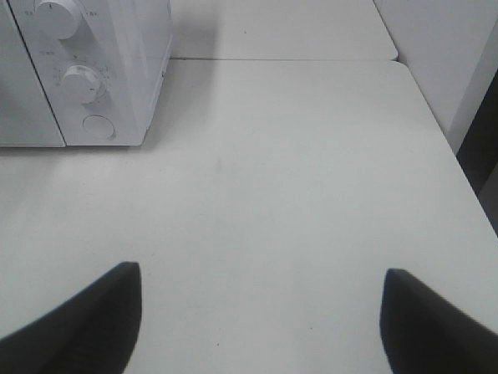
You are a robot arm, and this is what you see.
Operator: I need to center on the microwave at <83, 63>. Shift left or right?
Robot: left
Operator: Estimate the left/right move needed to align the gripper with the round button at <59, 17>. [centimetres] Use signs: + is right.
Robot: -18.6
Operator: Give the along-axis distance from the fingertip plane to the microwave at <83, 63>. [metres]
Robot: 0.357
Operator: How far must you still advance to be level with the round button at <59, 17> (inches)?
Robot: 12.7
